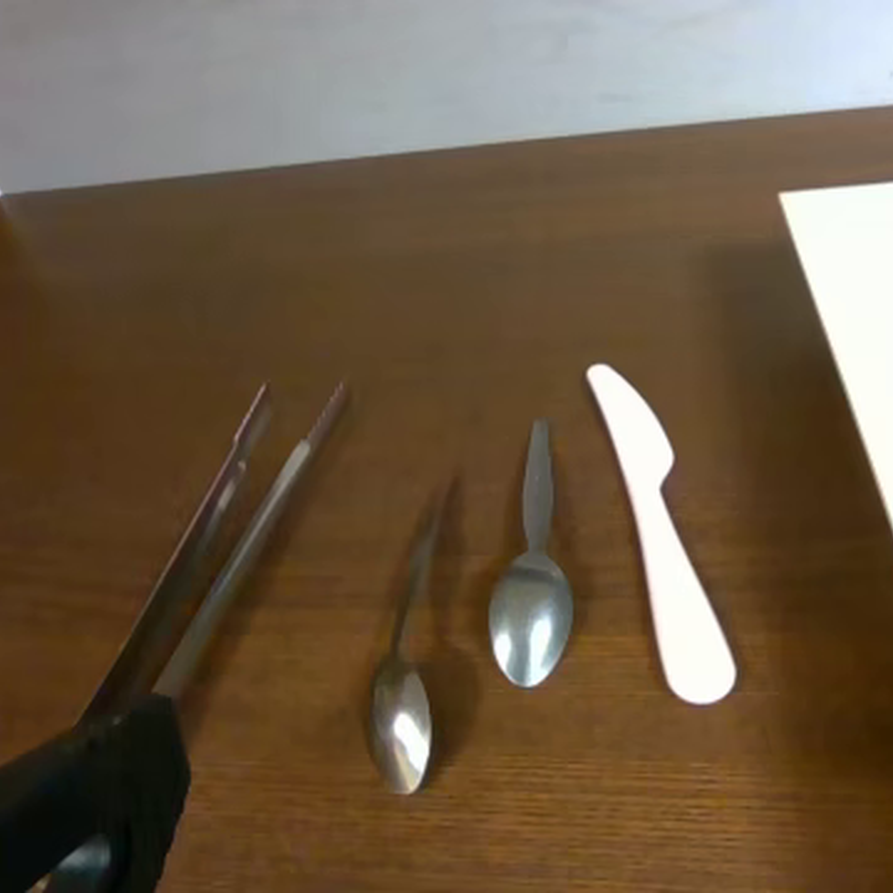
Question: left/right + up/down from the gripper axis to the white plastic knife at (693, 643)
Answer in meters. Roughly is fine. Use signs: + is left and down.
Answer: [-0.04, 0.10]

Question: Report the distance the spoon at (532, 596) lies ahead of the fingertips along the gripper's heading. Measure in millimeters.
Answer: 153

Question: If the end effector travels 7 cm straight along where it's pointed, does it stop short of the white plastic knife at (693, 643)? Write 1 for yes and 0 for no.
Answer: 1

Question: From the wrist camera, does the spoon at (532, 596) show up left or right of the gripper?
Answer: left

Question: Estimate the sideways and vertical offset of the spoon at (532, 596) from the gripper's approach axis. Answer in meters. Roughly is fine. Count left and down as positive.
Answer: [0.01, 0.09]

